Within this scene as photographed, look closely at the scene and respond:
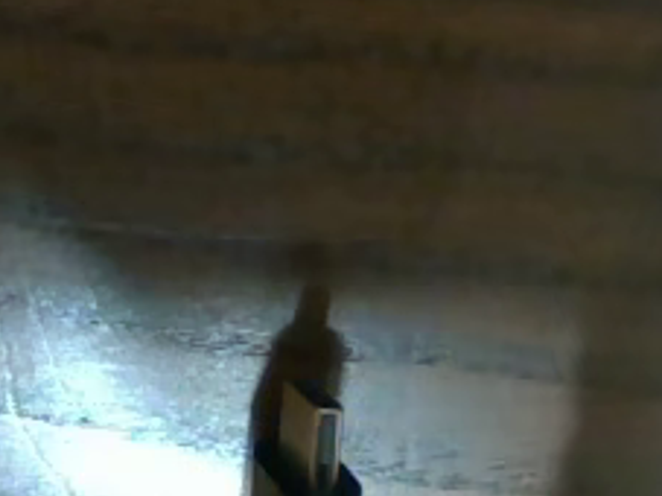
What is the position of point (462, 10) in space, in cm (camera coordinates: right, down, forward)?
(0.8, -1.6, 6.8)

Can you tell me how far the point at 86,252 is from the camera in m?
0.07

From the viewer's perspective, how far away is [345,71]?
0.07 meters

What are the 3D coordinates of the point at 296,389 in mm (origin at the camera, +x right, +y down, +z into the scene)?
(-3, 12, 79)

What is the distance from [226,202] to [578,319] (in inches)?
1.20

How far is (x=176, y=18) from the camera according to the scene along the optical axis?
0.213 ft

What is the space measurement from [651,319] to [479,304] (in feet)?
0.05

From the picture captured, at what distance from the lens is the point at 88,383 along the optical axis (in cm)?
7.8

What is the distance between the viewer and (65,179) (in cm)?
6.9

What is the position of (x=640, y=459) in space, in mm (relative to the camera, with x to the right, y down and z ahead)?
(27, 19, 89)

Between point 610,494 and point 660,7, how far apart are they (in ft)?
0.14

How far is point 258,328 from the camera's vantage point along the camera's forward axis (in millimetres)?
77

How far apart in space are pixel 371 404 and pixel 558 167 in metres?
0.03

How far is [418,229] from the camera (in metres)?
0.07

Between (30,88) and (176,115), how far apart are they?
10mm

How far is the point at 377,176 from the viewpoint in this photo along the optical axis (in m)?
0.07

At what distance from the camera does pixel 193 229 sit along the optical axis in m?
0.07

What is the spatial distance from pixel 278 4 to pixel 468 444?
43mm
